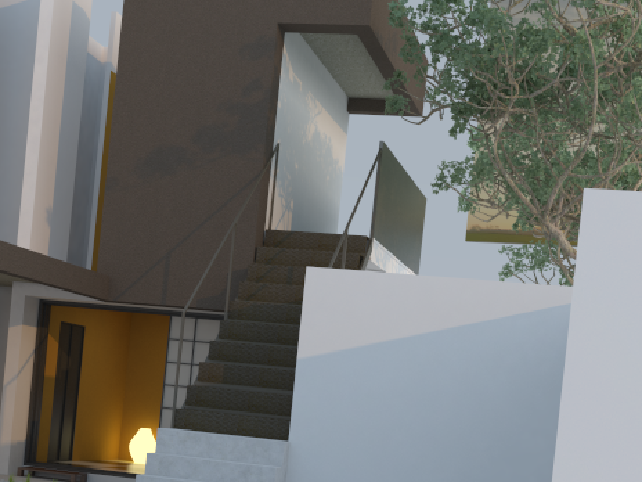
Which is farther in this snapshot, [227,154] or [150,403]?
[150,403]

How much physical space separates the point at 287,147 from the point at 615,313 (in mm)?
8279

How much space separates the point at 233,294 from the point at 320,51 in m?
3.40

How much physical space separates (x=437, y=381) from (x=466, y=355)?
33 cm

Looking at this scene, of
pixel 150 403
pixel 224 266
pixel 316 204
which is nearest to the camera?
pixel 224 266

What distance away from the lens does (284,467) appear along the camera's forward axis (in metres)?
10.3

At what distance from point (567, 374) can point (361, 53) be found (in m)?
9.11

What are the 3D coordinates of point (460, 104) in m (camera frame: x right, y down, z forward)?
(1.36, -1.30, 12.31)

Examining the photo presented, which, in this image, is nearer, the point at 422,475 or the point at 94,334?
the point at 422,475

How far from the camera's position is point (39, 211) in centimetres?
1414

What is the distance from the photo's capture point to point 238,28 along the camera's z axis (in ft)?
44.0

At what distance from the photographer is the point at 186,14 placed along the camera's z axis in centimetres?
1357

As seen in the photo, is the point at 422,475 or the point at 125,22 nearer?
the point at 422,475

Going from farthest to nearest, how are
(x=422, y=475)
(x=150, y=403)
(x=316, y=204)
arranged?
(x=150, y=403) → (x=316, y=204) → (x=422, y=475)

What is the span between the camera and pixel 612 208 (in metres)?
6.10

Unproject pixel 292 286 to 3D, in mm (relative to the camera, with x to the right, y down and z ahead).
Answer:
(-284, 453, 12332)

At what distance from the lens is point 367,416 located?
404 inches

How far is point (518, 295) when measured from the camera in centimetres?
1015

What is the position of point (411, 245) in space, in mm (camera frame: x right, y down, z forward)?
(1139, 71, 15552)

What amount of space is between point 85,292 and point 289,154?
9.55ft

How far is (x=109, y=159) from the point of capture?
44.4ft

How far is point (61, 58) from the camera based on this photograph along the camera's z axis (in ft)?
47.7

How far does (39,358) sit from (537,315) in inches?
257
